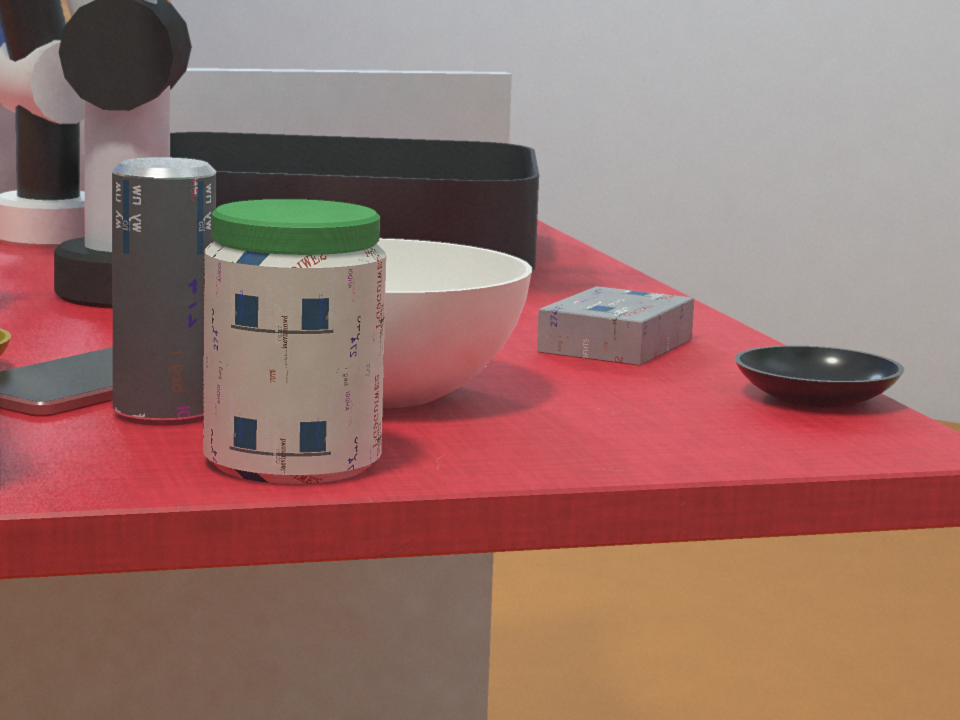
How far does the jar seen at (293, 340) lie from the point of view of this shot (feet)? ~3.2 ft
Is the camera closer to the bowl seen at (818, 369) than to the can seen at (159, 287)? nope
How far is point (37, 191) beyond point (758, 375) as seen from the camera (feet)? ~1.4 ft
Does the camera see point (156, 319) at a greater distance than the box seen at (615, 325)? nope
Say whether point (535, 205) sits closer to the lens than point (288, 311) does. nope
